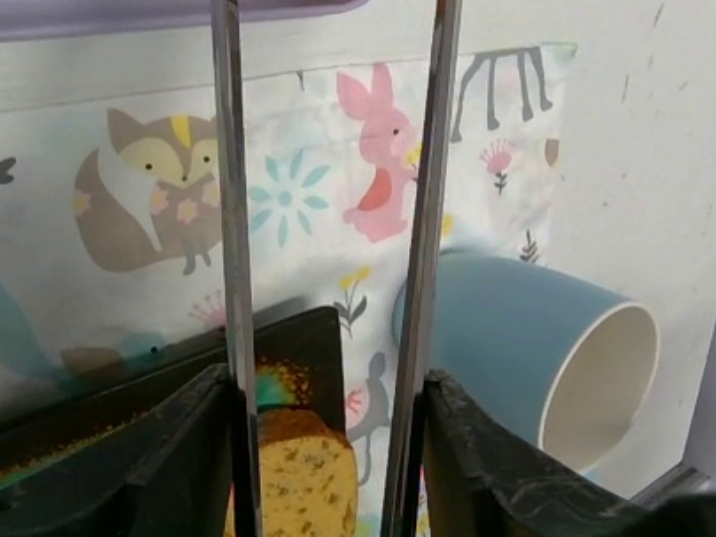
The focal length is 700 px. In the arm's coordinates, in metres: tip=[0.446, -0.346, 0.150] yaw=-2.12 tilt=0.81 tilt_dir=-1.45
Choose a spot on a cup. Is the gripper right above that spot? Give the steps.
Cup: at (553, 351)
Spot straight below the gripper: (104, 236)
Error right in the picture ≈ 0.132 m
Error up in the picture ≈ -0.048 m
Picture right, in the arm's axes = (cos(yaw), sin(yaw)) = (cos(-2.12), sin(-2.12)) = (-0.522, -0.853)
Picture up, in the arm's axes = (-sin(yaw), cos(yaw)) = (0.853, -0.522)
Move = error right × picture right + error up × picture up = 0.132 × (-0.522, -0.853) + (-0.048) × (0.853, -0.522) = (-0.110, -0.088) m
Target = tip + move = (0.446, -0.346) + (-0.110, -0.088) = (0.336, -0.434) m
Length of the move = √((-0.110)² + (-0.088)²) = 0.141 m
Lined up (within 0.02 m)? 0.141 ≥ 0.02, so no
